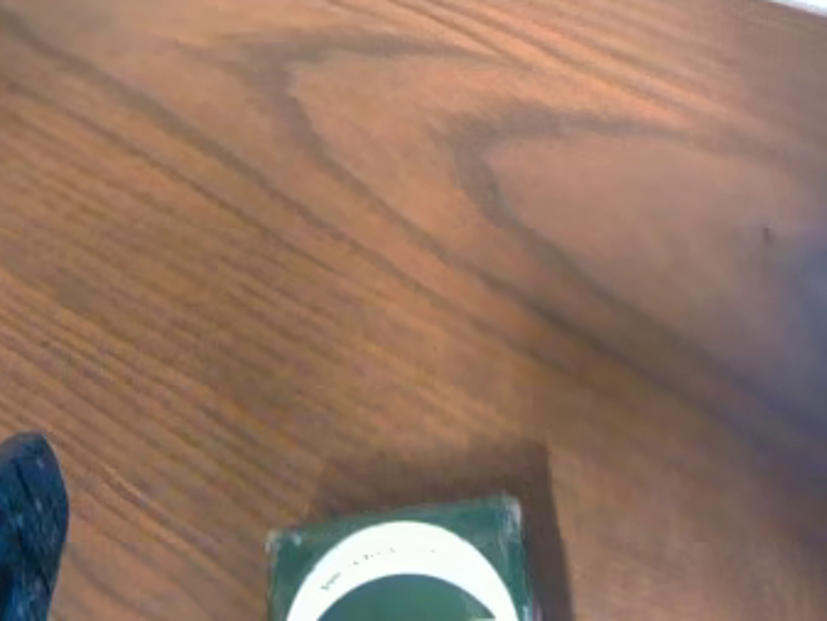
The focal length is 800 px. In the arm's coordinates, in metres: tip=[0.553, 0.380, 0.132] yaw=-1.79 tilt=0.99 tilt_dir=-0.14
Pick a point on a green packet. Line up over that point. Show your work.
Green packet: at (408, 575)
Where the gripper would land: (500, 587)
Gap right in the image ~ -0.021 m
Gap up in the image ~ 0.002 m
Image right, in the arm's axes = (cos(yaw), sin(yaw)) = (cos(-1.79), sin(-1.79)) = (-0.217, -0.976)
Image up, in the arm's axes = (-sin(yaw), cos(yaw)) = (0.976, -0.217)
Move = gap right * image right + gap up * image up = -0.021 * (-0.217, -0.976) + 0.002 * (0.976, -0.217) = (0.007, 0.020) m
Target = tip + move = (0.553, 0.380) + (0.007, 0.020) = (0.560, 0.400) m
Length of the move = sqrt(0.007**2 + 0.020**2) = 0.021 m
Lined up already (within 0.02 m)? 0.021 >= 0.02, so no
